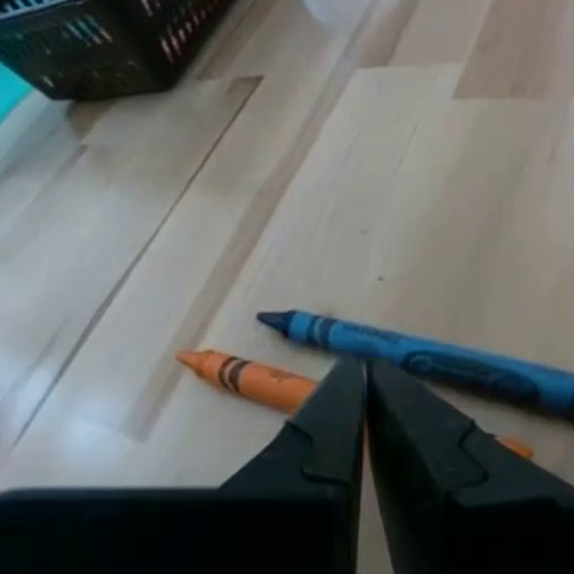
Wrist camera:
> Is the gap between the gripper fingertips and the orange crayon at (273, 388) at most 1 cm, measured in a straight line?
Nope
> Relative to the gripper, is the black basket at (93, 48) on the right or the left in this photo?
Left
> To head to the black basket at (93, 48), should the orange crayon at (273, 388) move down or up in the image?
Up
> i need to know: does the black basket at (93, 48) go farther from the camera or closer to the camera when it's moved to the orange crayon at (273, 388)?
Closer
